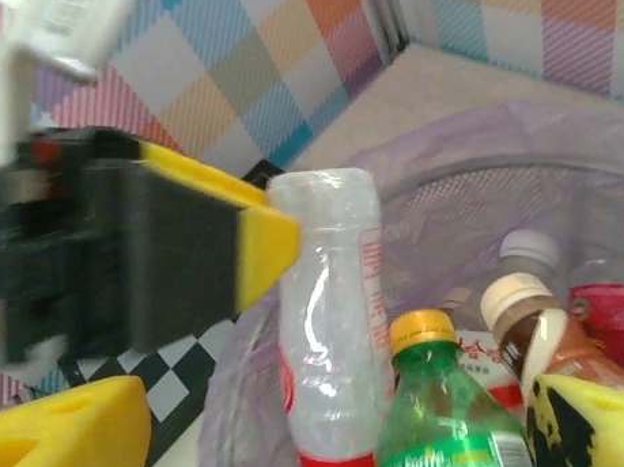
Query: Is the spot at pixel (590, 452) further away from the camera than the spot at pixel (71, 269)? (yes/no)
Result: No.
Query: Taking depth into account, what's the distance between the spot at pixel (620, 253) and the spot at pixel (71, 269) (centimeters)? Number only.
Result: 25.8
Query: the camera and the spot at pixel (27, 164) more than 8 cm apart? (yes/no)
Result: Yes.
